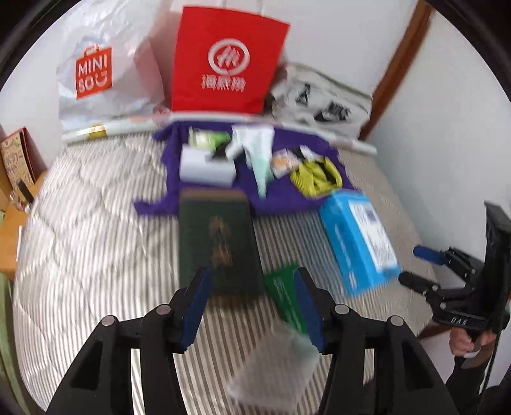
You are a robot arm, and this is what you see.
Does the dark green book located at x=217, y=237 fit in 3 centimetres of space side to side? No.
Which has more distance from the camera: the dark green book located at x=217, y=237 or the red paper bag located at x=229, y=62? The red paper bag is deeper.
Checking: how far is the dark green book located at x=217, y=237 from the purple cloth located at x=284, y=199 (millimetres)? My estimate is 127 millimetres.
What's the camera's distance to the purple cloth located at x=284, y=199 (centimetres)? It's 27.4 centimetres away.
